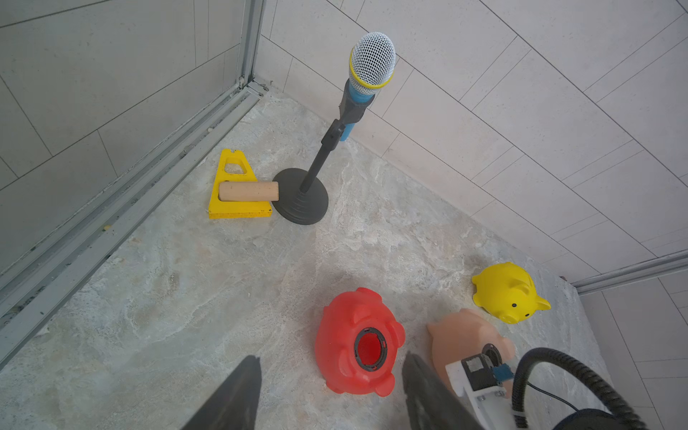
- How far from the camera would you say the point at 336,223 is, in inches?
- 18.0 in
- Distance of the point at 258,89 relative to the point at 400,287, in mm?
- 511 mm
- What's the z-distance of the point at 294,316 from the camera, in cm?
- 34.6 cm
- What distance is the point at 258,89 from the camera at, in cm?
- 55.0 cm
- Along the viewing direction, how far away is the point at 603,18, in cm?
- 39.1 cm
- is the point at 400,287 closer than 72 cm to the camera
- yes
